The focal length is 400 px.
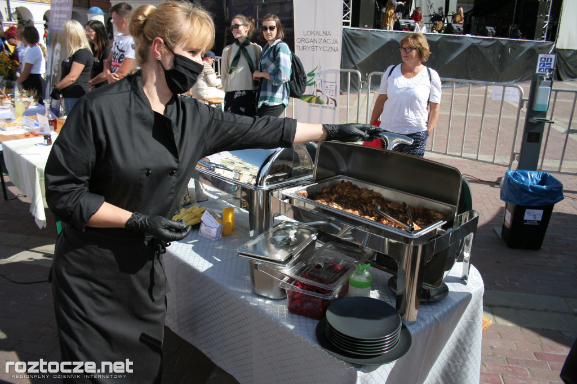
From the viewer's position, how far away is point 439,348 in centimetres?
184

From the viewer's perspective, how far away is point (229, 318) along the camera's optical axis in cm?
196

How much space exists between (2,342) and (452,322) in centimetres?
287

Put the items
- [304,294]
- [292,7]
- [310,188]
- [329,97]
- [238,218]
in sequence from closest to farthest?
[304,294] → [310,188] → [238,218] → [329,97] → [292,7]

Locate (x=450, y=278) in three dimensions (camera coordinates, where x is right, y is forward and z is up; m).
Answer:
(0.80, 1.99, -0.43)

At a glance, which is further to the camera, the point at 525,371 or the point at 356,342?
the point at 525,371

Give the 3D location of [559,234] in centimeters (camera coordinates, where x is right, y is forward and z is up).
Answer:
(292, 434, -46)

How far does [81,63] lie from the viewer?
16.7ft

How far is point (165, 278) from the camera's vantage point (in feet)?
5.93

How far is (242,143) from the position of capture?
188cm

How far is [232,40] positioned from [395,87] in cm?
989

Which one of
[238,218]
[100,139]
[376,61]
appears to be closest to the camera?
[100,139]

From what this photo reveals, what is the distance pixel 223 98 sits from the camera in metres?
6.49

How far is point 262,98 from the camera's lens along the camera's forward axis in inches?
195

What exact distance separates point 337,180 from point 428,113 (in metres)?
2.35

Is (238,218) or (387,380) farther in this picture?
(238,218)

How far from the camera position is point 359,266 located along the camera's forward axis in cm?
176

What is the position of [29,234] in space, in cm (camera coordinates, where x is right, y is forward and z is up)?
(-276, 429, -45)

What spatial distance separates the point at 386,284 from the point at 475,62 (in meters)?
14.2

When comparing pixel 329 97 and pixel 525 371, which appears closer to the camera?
pixel 525 371

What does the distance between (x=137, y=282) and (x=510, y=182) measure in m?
3.58

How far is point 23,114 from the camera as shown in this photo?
5004 millimetres

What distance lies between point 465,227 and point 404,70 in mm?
2755
